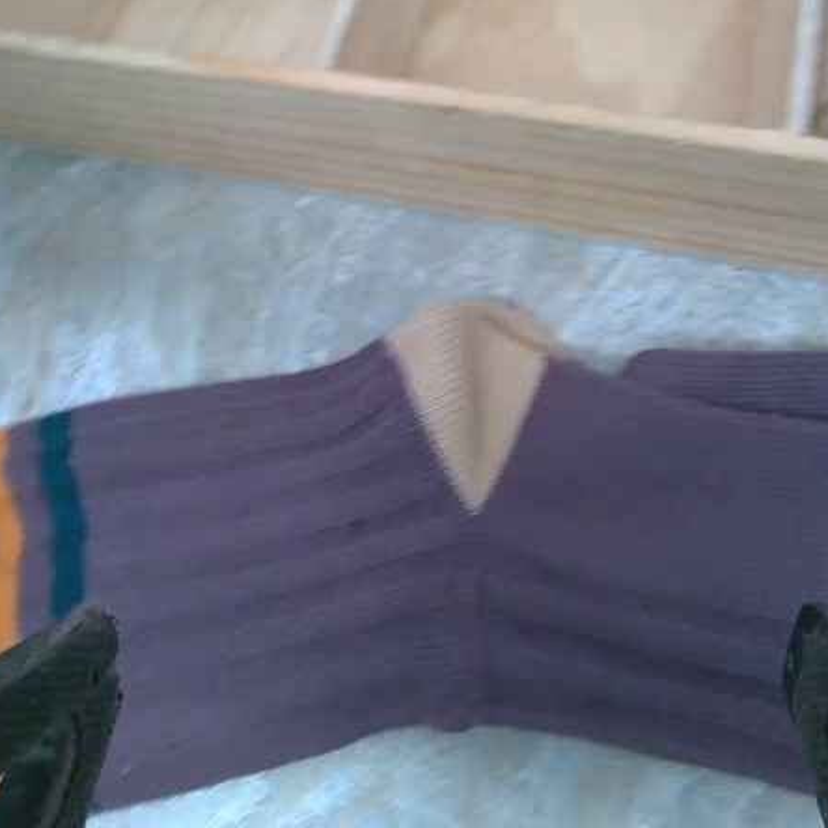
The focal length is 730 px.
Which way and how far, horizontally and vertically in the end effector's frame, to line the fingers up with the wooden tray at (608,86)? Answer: 4.8 centimetres to the right; 5.7 centimetres up.
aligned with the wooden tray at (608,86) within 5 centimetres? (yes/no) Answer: No.
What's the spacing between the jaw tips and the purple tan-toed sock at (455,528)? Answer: 7.7 centimetres.
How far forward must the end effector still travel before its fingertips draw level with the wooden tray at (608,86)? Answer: 16.7 centimetres.
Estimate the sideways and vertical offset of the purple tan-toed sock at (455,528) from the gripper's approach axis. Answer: 0.2 centimetres to the right; 3.3 centimetres down.
